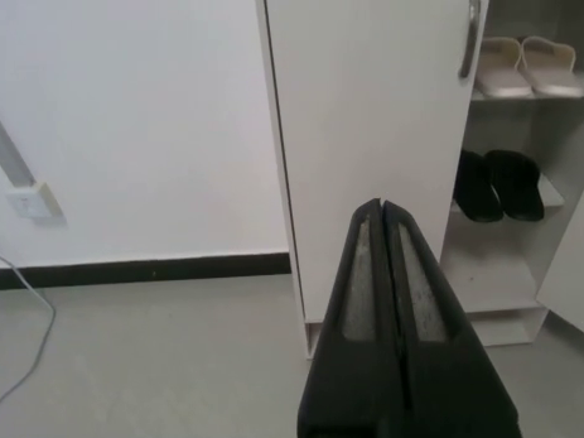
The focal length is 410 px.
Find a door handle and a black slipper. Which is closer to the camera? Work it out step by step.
Door handle: at (473, 19), depth ≈ 52.4 cm
Black slipper: at (513, 168), depth ≈ 89.1 cm
Depths: 52.4 < 89.1
Answer: door handle
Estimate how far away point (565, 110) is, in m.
0.835
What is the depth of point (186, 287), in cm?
120.6
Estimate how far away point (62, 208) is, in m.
1.047
